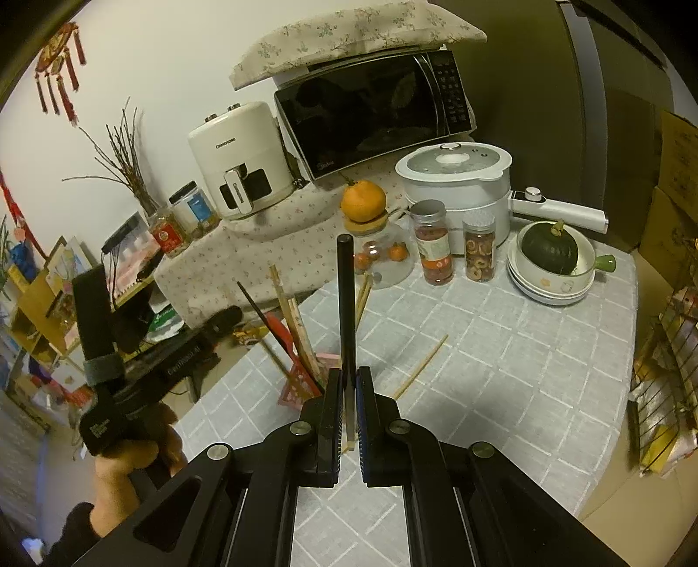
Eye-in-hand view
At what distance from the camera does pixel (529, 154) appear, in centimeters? 55.4 cm
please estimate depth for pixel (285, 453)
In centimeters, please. 6.4 cm
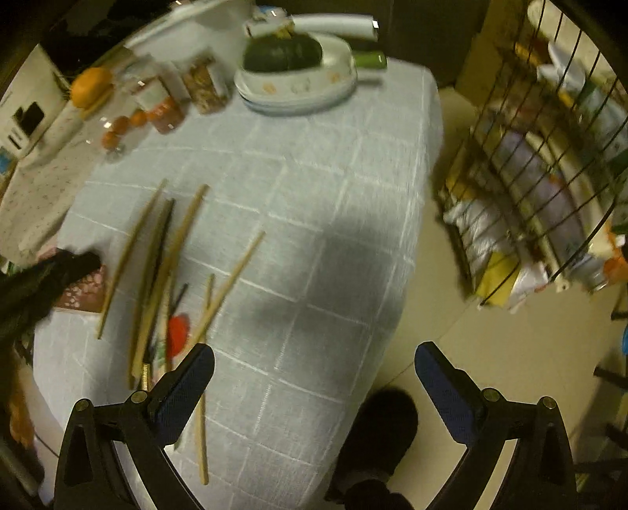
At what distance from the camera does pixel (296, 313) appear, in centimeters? 21.2 cm
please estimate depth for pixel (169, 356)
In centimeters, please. 20.4 cm
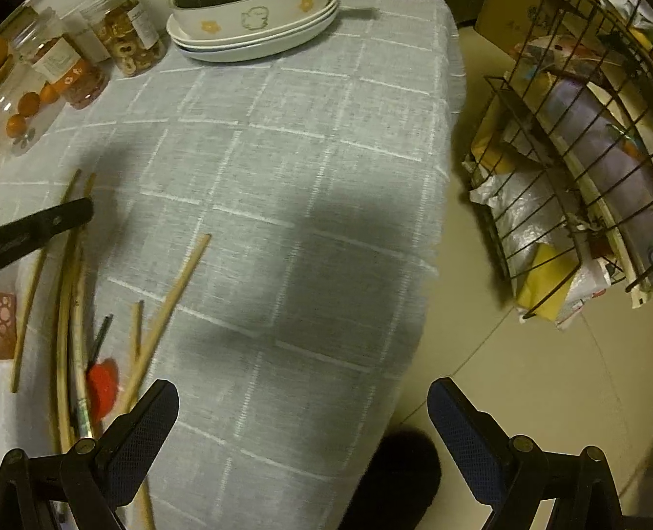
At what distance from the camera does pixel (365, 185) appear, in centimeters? 19.1 cm
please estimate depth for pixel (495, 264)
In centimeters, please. 44.1 cm
